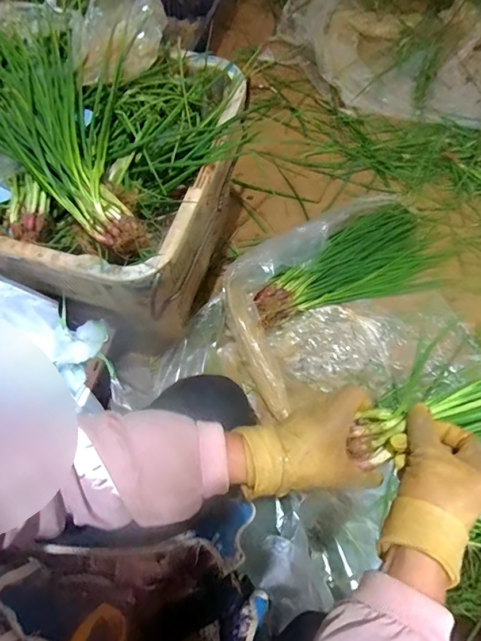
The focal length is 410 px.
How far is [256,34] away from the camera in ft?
4.32

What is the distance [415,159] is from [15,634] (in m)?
1.19

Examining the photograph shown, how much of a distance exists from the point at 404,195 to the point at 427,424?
2.869 ft

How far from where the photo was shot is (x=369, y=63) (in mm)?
1191

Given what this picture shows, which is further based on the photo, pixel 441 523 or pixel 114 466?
pixel 114 466

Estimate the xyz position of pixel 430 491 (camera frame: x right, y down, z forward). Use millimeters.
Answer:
(137, 124, 299)

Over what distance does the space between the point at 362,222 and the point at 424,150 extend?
32.2cm

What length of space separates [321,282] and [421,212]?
343mm

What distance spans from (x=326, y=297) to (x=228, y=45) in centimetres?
87.3

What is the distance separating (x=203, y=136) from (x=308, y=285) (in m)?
0.37

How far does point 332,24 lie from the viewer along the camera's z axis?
3.942ft

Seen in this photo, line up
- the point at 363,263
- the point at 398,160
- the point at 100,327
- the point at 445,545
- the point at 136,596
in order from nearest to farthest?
the point at 445,545
the point at 136,596
the point at 100,327
the point at 363,263
the point at 398,160

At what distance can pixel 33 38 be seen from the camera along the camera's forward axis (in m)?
0.63

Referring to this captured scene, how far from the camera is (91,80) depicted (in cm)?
63.2

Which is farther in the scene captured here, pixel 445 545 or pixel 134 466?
pixel 134 466

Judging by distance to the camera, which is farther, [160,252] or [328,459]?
[160,252]

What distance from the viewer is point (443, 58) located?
119.7 centimetres

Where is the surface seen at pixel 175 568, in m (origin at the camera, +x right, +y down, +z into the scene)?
(-0.064, 0.245, 0.407)

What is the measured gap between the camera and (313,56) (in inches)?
47.74

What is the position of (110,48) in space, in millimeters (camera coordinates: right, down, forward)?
(-203, -423, 643)

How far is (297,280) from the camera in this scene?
34.44 inches

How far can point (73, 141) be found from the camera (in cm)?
58.8

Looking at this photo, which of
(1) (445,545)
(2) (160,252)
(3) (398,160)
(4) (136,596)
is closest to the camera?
(1) (445,545)
